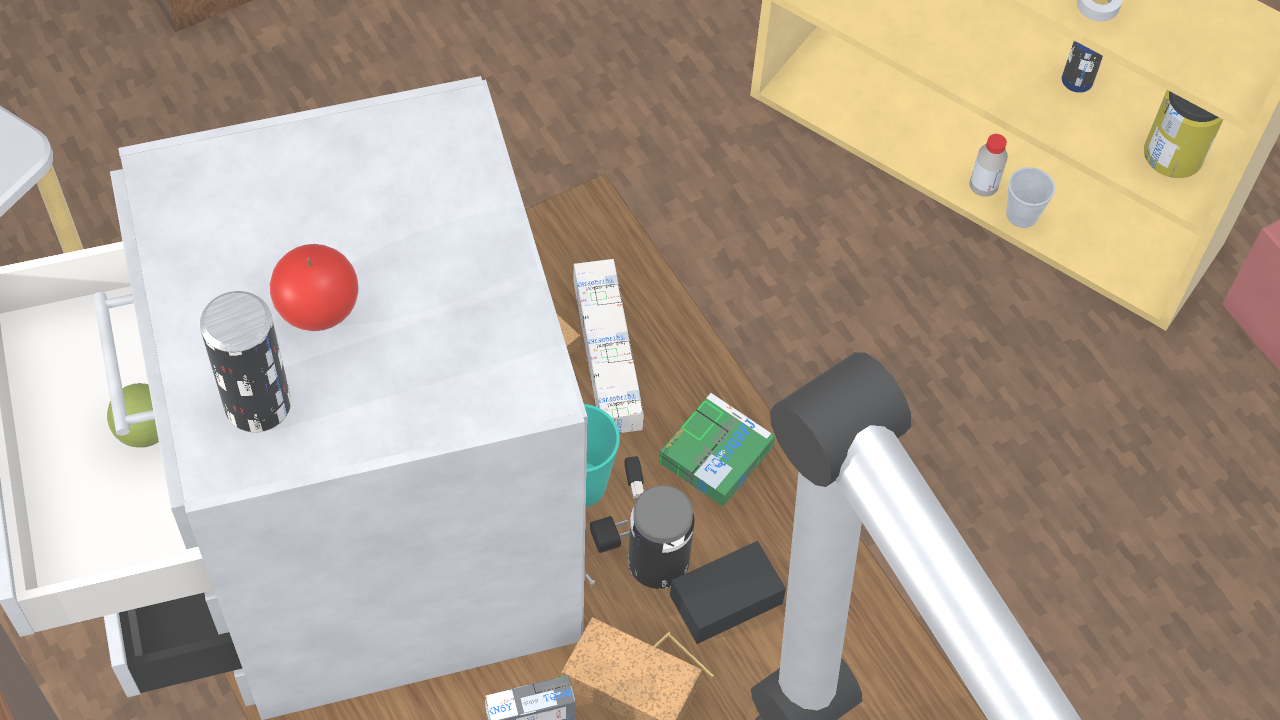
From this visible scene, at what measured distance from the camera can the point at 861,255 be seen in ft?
10.544

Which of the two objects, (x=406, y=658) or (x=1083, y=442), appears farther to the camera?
(x=1083, y=442)

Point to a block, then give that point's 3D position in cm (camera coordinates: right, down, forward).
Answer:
[727, 592], at (8.7, 23.0, 201.5)

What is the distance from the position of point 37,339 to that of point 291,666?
1.244 ft

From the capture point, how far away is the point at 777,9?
319.6 centimetres

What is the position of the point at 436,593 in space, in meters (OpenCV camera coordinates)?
(-0.183, 0.210, 1.833)

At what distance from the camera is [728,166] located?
10.804ft

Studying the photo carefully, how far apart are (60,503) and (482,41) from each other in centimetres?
177.8

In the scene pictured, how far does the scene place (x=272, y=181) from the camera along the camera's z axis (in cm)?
174.0

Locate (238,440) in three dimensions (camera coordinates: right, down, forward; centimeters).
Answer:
(-31.8, 6.4, 161.3)

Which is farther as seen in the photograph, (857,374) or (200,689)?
(200,689)

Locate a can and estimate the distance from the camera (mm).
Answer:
[246, 360], 1518 mm

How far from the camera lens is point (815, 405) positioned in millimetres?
1406

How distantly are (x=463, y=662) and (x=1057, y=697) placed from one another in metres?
0.788

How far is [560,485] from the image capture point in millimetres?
1716

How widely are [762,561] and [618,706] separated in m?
0.207

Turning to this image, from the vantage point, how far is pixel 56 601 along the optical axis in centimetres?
167.9

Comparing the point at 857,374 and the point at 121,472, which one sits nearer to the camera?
the point at 857,374

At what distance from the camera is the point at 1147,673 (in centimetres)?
287.1
